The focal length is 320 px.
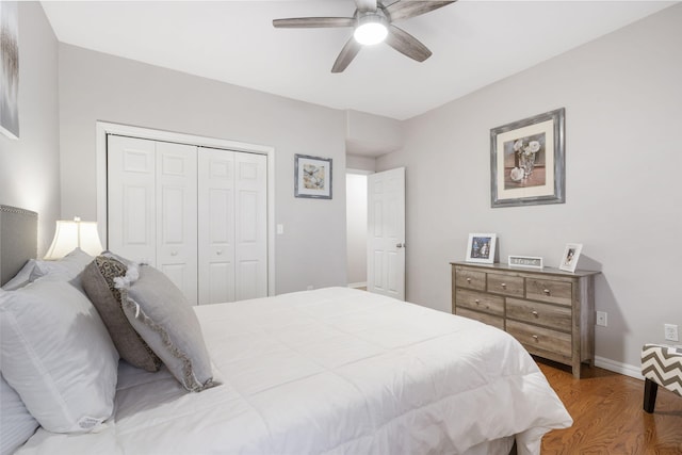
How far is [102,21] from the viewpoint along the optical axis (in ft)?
7.92

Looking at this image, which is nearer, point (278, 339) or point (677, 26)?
point (278, 339)

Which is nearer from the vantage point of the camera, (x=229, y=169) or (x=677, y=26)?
(x=677, y=26)

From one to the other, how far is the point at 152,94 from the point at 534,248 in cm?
393

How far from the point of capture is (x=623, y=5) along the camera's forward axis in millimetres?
2258

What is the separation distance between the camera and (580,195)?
276cm

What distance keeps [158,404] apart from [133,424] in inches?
3.8

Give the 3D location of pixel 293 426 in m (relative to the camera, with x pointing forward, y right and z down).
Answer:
(0.87, -0.13, 0.54)

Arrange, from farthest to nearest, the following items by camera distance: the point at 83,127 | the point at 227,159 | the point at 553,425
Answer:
the point at 227,159, the point at 83,127, the point at 553,425

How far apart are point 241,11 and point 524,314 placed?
3265mm

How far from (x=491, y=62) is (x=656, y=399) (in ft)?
9.51

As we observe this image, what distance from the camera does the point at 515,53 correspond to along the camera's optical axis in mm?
2852

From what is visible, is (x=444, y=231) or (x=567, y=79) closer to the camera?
(x=567, y=79)

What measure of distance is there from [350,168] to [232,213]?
6.98 ft

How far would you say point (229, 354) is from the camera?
1.28m

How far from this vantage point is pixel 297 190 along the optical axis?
3.85 meters

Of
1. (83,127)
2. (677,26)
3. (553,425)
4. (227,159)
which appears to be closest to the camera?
(553,425)

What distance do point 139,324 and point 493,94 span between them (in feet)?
12.3

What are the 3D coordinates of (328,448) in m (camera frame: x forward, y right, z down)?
(0.90, -0.03, 0.62)

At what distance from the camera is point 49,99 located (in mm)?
2377

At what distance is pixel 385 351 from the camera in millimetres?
1295

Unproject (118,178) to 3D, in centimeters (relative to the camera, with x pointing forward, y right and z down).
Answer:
(296, -205, -45)

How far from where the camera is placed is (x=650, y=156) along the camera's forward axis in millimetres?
2377
